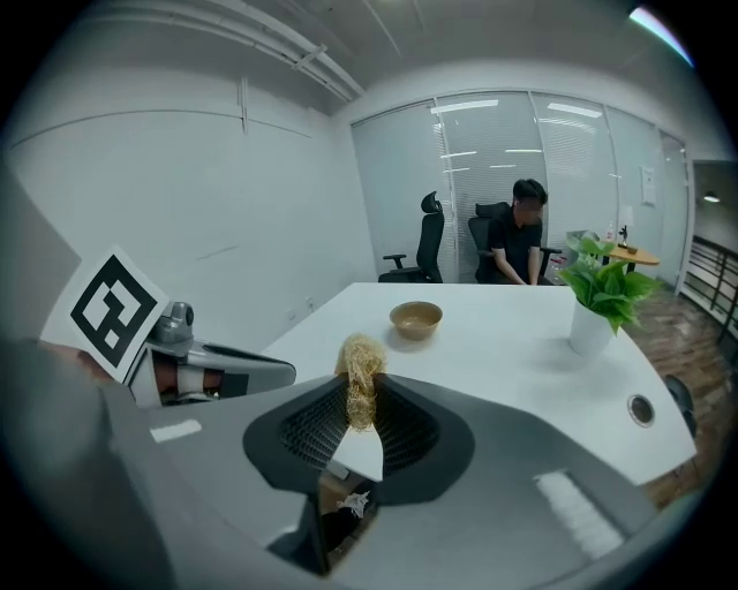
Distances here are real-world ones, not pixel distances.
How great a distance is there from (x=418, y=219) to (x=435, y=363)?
6.582ft

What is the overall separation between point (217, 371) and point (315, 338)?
1.142ft

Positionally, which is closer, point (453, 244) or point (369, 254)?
point (453, 244)

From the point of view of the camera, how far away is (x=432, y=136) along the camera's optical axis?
4.863 ft

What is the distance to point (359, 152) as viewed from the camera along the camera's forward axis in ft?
6.276

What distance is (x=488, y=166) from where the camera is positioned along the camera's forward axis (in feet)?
4.504

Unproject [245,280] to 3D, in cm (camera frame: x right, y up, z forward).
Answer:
(-88.1, 6.7, 111.6)

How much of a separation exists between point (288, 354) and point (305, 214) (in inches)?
60.06

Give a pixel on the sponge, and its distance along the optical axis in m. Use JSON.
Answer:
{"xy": [360, 375], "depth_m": 0.095}

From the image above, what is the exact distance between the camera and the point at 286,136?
1.261 metres

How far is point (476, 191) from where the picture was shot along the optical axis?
5.067 ft

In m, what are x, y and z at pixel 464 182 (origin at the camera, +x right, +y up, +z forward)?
(1.052, 1.158, 1.563)

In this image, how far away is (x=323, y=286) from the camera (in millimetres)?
1856

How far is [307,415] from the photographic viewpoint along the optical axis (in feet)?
0.202

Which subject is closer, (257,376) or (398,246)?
(257,376)

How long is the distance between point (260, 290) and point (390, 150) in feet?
6.817

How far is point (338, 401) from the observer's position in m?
0.085

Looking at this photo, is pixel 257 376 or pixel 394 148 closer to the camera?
pixel 257 376
